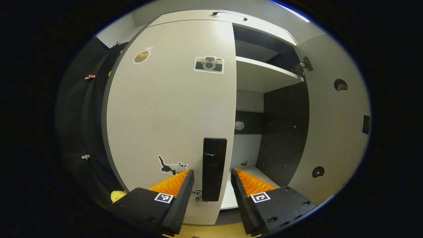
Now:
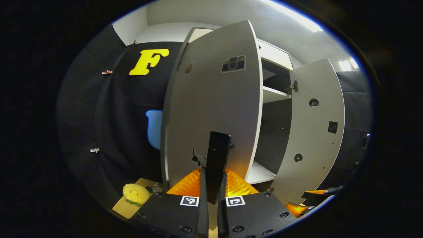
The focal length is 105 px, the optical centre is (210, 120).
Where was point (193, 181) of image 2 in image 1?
on the gripper
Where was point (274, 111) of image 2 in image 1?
[281, 102]
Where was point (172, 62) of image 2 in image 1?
hidden
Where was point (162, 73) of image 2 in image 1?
hidden
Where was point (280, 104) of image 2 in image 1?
[289, 92]
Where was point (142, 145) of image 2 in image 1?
hidden
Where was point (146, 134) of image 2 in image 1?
hidden
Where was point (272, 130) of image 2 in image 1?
[280, 128]
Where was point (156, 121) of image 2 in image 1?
hidden
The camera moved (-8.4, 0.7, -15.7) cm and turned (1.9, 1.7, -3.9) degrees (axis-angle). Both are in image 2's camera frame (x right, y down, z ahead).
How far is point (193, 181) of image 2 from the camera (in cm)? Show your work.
In image 1: it moves with the camera, so can't triangulate
Depth by eye ≈ 9.3 cm
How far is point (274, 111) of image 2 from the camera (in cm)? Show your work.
In image 1: (281, 102)
Lens distortion: too large to triangulate
Depth by eye ≈ 50.7 cm
